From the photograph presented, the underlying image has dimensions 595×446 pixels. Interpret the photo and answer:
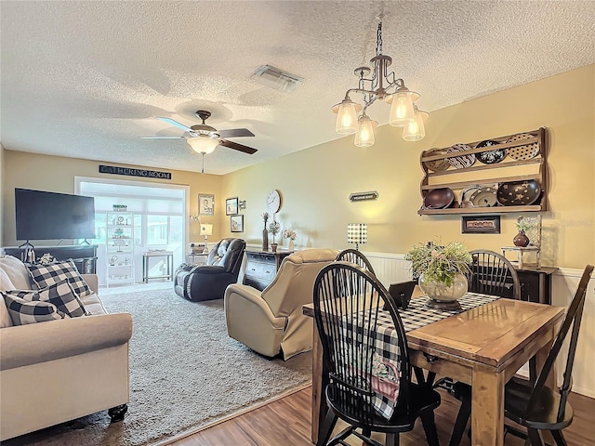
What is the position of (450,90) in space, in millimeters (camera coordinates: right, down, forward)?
(1427, -1236, 3070)

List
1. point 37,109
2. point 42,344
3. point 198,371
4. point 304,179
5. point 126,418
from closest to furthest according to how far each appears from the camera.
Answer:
point 42,344 < point 126,418 < point 198,371 < point 37,109 < point 304,179

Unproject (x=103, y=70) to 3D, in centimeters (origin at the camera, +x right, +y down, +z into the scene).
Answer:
(-156, -123, 265)

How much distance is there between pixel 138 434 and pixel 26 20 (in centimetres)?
260

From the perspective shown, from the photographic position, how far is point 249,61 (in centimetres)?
252

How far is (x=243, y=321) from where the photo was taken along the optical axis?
3227mm

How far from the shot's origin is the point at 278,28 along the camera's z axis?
82.6 inches

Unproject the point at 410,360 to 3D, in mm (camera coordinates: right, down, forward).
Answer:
(503, 614, 1464)

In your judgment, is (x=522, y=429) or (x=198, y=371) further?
(x=198, y=371)

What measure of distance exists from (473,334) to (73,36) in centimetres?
294

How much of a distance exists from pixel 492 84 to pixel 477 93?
20 centimetres

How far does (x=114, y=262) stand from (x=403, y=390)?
24.6 ft

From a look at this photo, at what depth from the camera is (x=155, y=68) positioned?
262cm

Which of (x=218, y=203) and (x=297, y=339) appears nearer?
(x=297, y=339)

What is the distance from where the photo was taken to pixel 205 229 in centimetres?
728

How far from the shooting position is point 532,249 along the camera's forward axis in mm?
2689

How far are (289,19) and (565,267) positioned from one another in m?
2.82

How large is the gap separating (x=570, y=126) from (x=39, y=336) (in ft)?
13.0

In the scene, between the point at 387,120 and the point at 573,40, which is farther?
the point at 387,120

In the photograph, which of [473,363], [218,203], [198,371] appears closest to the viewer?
[473,363]

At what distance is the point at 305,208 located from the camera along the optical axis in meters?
5.40

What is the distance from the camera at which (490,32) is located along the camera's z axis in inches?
84.7

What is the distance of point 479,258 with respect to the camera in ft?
9.30
